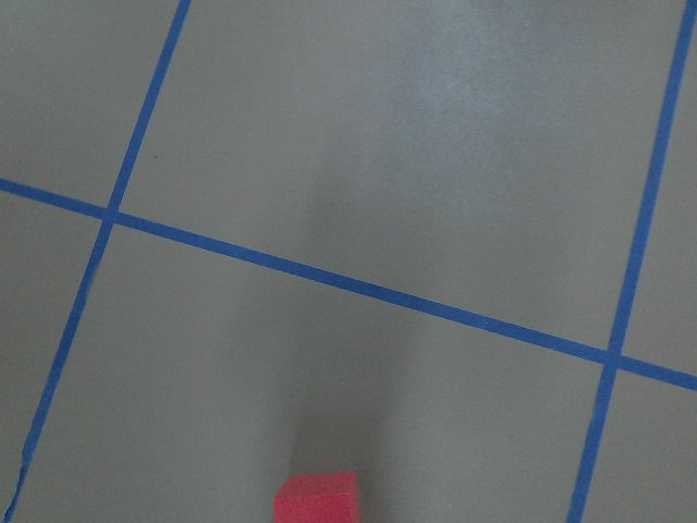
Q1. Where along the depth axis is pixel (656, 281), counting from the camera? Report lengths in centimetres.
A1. 37.4

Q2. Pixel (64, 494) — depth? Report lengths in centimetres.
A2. 39.0

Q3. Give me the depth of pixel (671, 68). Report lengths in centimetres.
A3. 39.1

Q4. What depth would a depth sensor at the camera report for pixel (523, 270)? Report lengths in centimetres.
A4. 38.2

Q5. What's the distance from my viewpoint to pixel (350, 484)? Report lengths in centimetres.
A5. 34.8

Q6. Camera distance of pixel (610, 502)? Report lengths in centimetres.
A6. 36.1

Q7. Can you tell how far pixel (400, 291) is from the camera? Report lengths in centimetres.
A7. 38.8

